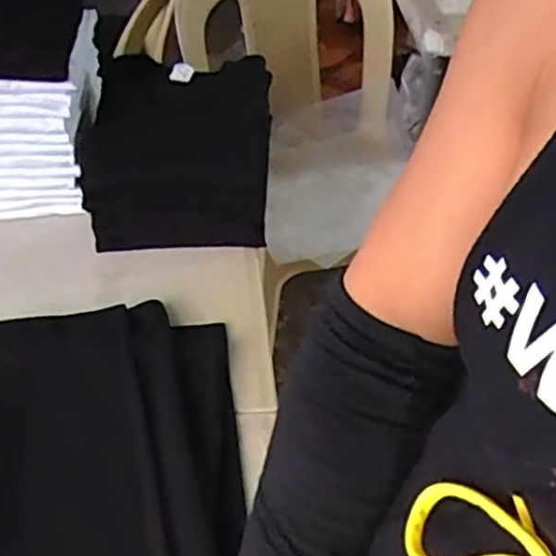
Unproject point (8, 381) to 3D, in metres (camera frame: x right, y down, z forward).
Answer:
(-0.273, 0.105, 0.669)

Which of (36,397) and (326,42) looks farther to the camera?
(326,42)

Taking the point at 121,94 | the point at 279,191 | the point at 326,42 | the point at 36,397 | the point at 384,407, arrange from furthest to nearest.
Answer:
the point at 326,42 > the point at 279,191 > the point at 121,94 > the point at 36,397 > the point at 384,407

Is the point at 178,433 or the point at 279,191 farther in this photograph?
the point at 279,191

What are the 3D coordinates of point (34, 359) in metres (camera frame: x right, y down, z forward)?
(-0.251, 0.084, 0.682)

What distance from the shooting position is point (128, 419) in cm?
67.2

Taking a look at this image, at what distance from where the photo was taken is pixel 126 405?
2.213 feet

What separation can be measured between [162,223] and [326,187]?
696 mm

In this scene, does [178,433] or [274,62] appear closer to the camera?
[178,433]

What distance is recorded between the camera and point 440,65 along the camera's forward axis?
134.3 cm

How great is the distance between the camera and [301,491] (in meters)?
0.379

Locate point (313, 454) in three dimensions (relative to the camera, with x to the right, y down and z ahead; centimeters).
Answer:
(2.0, 10.0, 37.7)

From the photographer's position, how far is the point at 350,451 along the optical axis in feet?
1.226

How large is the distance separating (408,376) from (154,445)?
37.4cm

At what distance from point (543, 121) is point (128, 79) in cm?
73.4

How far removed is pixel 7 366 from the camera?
0.676 meters

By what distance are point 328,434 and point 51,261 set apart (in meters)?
0.558

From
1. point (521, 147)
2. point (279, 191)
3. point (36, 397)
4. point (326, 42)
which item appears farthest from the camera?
point (326, 42)

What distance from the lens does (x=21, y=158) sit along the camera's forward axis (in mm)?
823

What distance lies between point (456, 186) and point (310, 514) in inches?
7.83

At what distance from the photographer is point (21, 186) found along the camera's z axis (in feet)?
2.784

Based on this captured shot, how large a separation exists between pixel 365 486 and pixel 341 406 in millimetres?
49

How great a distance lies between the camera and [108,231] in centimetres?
80.8
